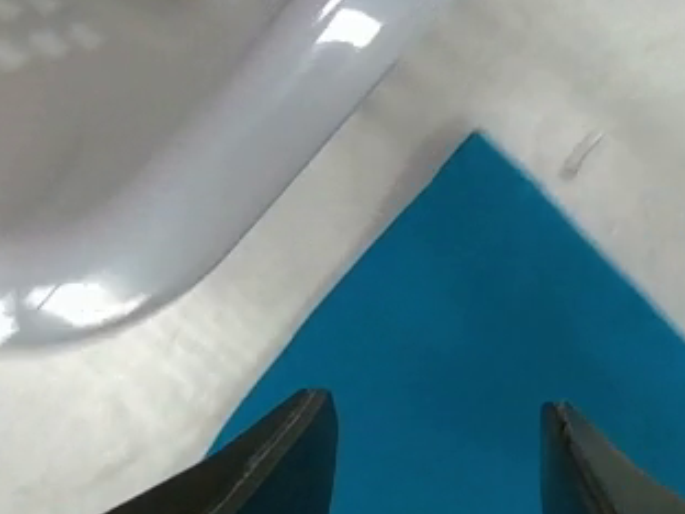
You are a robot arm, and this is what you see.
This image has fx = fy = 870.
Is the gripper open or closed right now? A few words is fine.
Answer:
Open, fingers spread apart.
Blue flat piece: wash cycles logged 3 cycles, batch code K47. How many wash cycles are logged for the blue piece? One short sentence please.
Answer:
The blue piece has 3 wash cycles logged.
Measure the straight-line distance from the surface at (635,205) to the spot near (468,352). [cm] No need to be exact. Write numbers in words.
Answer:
six centimetres
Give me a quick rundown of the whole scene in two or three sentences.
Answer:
A flat piece of blue fabric or similar material lies on a pale, off-white surface, with one corner pointing toward the top of the view. A shiny, smooth translucent or light grey object with a rounded corner fills the upper left. Two dark gripper fingers reach in from the bottom edge over the blue piece.
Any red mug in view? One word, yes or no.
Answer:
No
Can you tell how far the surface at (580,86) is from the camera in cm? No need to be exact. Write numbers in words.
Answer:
twenty centimetres
